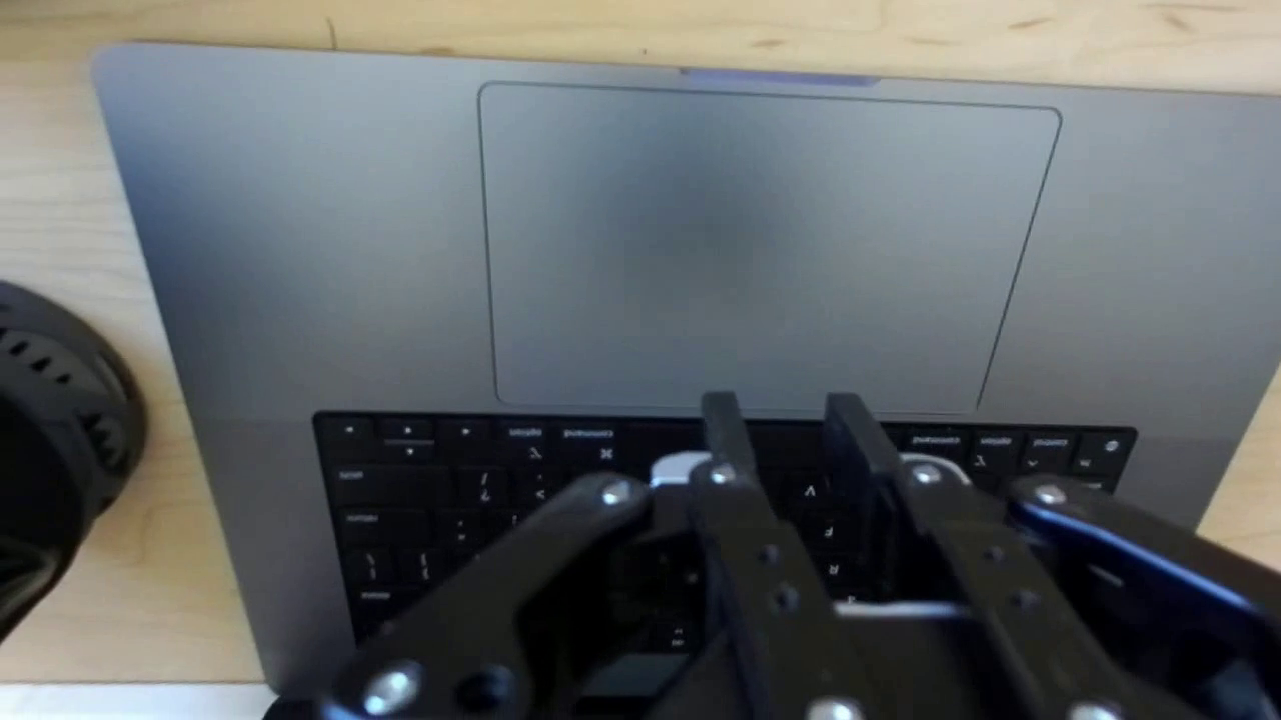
Prompt: Before the grasp: does the large trackpad fit within a 0.07 m grip aperture?
Response: no

Prompt: Can u tell how long the large trackpad is
Response: 0.159 m

